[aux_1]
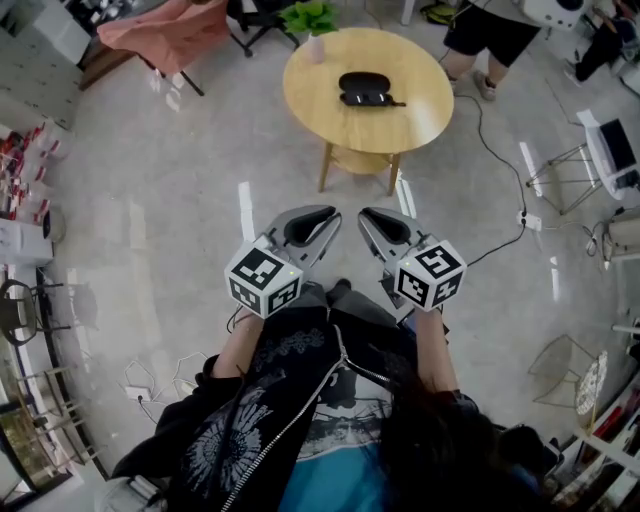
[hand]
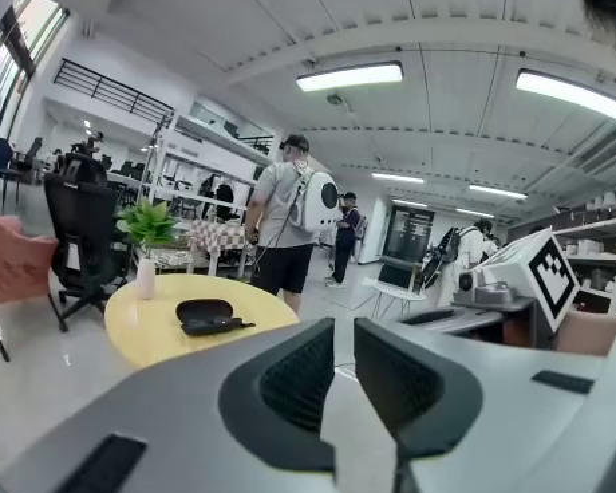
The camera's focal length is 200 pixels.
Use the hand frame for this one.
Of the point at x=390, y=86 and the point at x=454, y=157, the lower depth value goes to the point at x=390, y=86.
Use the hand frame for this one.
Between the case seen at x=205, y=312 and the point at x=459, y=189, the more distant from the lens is the point at x=459, y=189.
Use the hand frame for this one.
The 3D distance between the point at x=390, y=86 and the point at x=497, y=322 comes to 2.72 meters.
